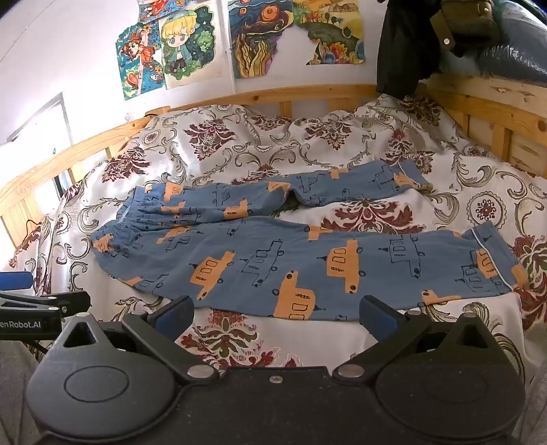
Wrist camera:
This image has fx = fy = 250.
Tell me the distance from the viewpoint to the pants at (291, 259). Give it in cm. roughly 33.9 cm
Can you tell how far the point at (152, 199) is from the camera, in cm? roughly 52.0 cm
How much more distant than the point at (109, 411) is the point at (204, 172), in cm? roughly 64.0 cm
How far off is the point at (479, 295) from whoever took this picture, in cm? roughly 20.0 cm
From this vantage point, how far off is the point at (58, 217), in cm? roughly 37.3 cm
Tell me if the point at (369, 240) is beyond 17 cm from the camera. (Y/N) Y
